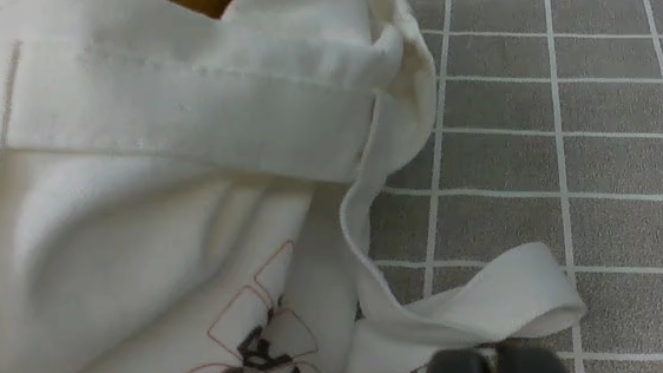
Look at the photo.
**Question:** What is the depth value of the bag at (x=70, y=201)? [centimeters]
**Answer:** About 23cm.

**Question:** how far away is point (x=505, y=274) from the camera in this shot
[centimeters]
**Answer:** Its depth is about 33cm.

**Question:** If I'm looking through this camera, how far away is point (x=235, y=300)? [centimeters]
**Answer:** Looks like 27cm.

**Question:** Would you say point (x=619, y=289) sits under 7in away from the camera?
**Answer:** no

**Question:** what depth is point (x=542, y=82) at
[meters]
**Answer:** About 0.46m from the camera.

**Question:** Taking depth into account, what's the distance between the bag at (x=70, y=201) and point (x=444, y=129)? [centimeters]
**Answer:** My estimate is 23cm.

